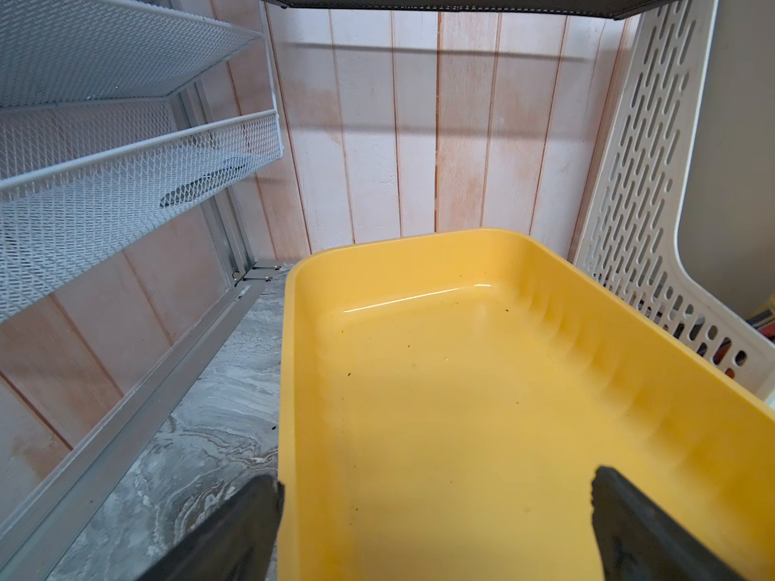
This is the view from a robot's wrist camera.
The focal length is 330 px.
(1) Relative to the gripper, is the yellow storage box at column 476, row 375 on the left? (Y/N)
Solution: N.
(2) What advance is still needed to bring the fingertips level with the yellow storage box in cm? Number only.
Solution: 16.1
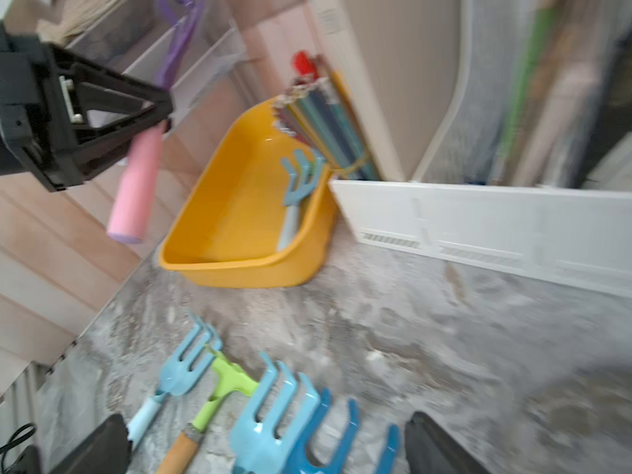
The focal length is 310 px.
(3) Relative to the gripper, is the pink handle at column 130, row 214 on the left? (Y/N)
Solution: Y.
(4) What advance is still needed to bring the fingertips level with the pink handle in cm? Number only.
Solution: 14.7
